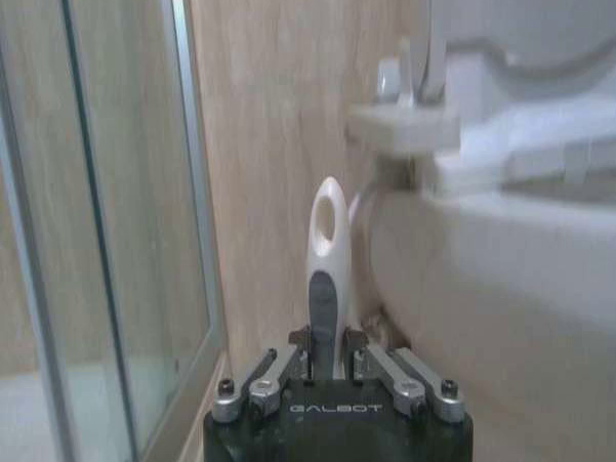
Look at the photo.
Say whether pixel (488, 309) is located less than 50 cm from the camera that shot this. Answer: Yes.
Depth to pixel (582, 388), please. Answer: About 24.8 cm.
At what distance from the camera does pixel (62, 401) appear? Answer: Close to 34.1 cm.
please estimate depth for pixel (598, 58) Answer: I'd say 45.4 cm.
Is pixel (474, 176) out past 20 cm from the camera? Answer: Yes.
